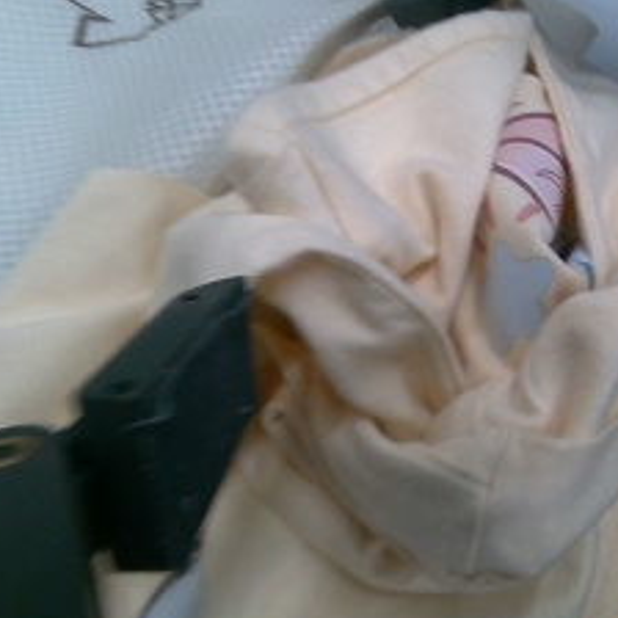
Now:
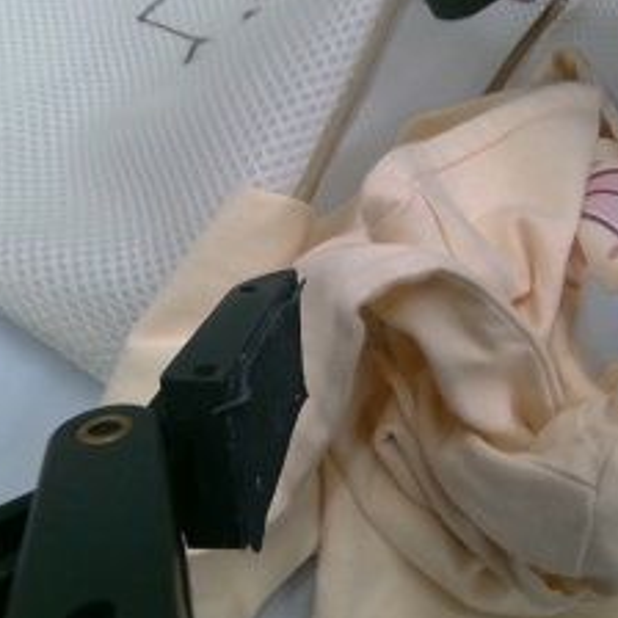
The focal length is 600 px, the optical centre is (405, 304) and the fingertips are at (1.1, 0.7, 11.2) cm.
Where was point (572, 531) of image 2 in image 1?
[462, 531]
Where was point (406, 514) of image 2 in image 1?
[300, 490]
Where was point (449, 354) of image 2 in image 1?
[330, 336]
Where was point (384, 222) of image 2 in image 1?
[253, 181]
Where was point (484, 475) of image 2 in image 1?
[372, 466]
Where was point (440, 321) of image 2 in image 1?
[319, 298]
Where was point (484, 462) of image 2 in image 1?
[372, 451]
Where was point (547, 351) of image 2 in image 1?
[446, 327]
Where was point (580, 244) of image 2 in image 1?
[489, 202]
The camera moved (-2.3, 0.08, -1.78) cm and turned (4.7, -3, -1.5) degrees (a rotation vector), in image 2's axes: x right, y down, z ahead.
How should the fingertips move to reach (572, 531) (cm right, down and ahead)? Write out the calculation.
In image 1: (462, 531)
Lens distortion: small
Corrected for the turn = (462, 531) rotated by (-4.7, 3, 1.5) degrees = (490, 593)
Shift in x = 490 - 572 = -82 px
Pixels from centre = 490 - 405 = 85 px
Depth = (focal length · move right - pixels from centre · move ahead) / shift = (600 · (-2.3) - 85 · (-1.78)) / (-82) = (-1380 - (-151.3)) / (-82) = -1228.7 / (-82) = 15.0 cm
Right of the camera = (x - centre x) · depth / focal length = (572 - 405) · 15.0 / 600 = 4.2 cm
Down from the camera = (y - centre y) · depth / focal length = (531 - 304) · 15.0 / 600 = 5.7 cm
From the fingertips = (right, down, depth) - fingertips = (4.2, 5.7, 15.0) - (1.1, 0.7, 11.2) = (3.1, 5.0, 3.8) cm
Would the fingertips close on that exact spot? no
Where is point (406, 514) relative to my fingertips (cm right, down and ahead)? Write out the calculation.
In image 1: (300, 490)
Lens distortion: small
Corrected for the turn = (300, 490) rotated by (-4.7, 3, 1.5) degrees = (324, 541)
Shift in x = 324 - 406 = -82 px
Pixels from centre = 324 - 405 = -81 px
Depth = (focal length · move right - pixels from centre · move ahead) / shift = (600 · (-2.3) - (-81) · (-1.78)) / (-82) = (-1380 - 144.18) / (-82) = -1524.18 / (-82) = 18.6 cm
Right of the camera = (x - centre x) · depth / focal length = (406 - 405) · 18.6 / 600 = 0.0 cm
Down from the camera = (y - centre y) · depth / focal length = (514 - 304) · 18.6 / 600 = 6.5 cm
From the fingertips = (right, down, depth) - fingertips = (0.0, 6.5, 18.6) - (1.1, 0.7, 11.2) = (-1.1, 5.8, 7.4) cm
Would the fingertips close on that exact spot? no
